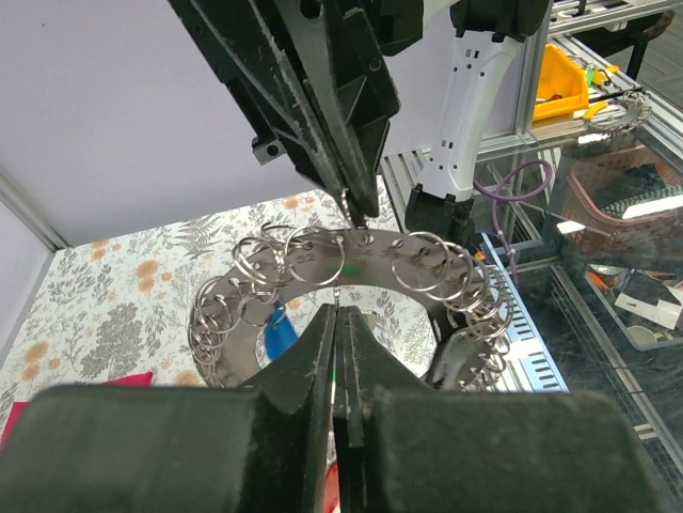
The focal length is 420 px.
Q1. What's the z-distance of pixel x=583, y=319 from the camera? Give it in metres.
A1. 0.558

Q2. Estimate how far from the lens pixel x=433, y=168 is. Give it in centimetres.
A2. 53.9

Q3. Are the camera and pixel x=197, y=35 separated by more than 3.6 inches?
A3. yes

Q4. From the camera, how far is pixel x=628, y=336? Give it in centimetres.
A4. 53.0

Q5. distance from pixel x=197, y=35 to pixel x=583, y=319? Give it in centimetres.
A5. 57.2

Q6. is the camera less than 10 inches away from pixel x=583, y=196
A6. no

